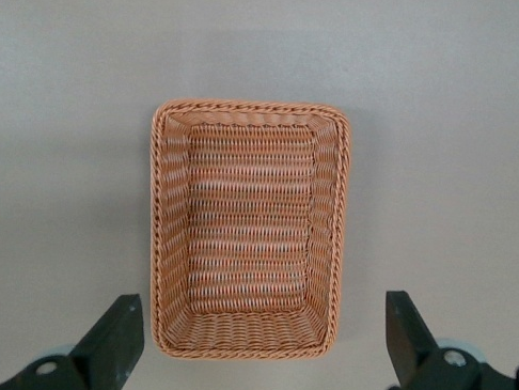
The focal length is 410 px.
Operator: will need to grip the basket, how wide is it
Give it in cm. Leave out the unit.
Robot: 24.3
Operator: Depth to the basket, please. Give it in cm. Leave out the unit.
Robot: 57.2
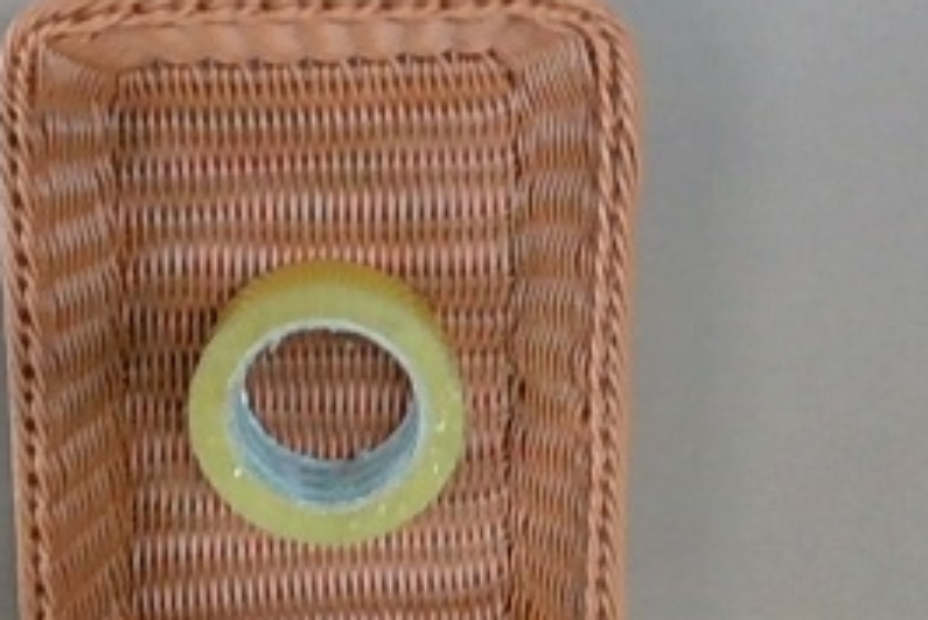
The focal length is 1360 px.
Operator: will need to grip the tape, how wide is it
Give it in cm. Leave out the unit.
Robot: 11.1
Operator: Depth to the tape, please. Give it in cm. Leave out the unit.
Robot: 56.3
